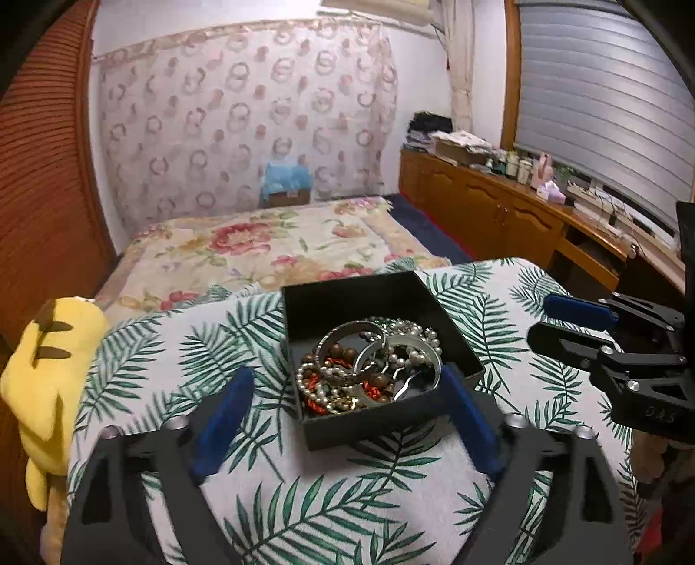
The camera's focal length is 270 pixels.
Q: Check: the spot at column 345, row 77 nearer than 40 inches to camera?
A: Nope
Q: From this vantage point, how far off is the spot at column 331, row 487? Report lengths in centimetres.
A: Around 14.9 centimetres
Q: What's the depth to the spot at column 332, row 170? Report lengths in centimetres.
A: Around 195.0 centimetres
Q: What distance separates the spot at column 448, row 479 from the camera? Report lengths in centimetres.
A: Around 15.1 centimetres
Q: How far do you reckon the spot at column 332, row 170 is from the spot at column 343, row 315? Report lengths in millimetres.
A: Around 1974 millimetres
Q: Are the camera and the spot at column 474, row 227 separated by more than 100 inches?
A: Nope
